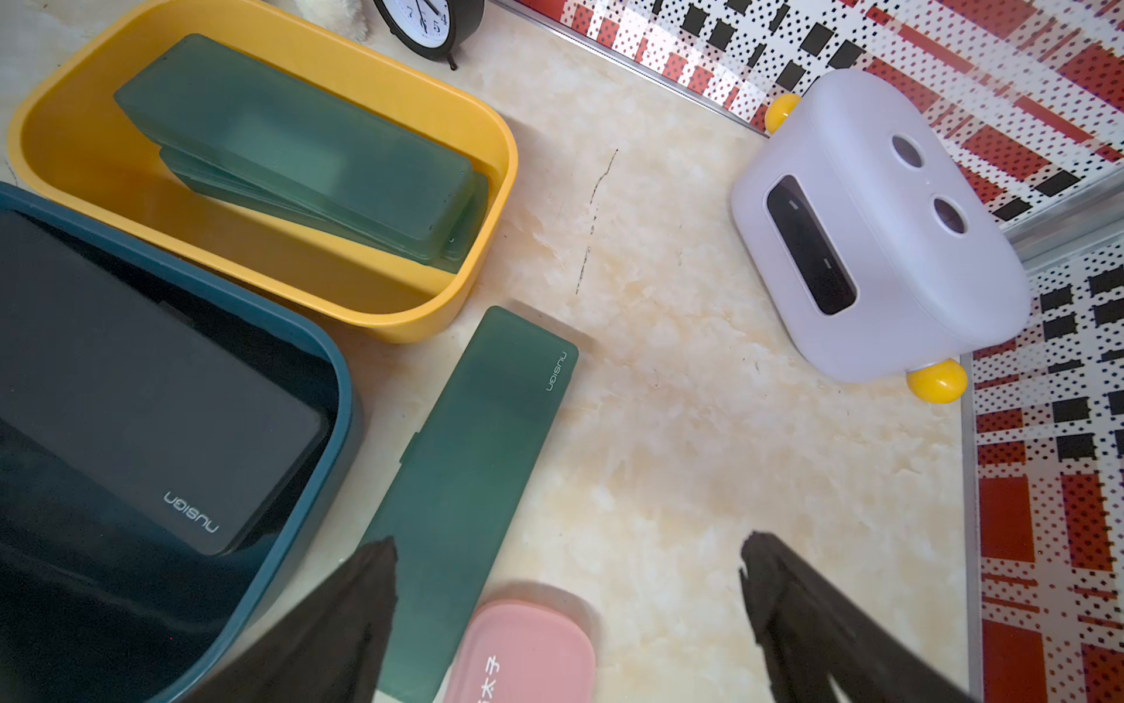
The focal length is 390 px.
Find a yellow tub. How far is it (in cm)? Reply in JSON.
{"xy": [150, 203], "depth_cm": 26.1}
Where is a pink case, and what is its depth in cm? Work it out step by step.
Pixel: (524, 657)
Endpoints: (458, 651), (593, 651)
Apparent size = 593 - 458 = 135 px
Actual size ~ 7.7 cm
Depth = focal length * actual size / apparent size = 390 * 7.7 / 135 = 22.2 cm
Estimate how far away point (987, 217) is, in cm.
26.0
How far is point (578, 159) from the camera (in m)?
0.356
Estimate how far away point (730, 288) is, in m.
0.339
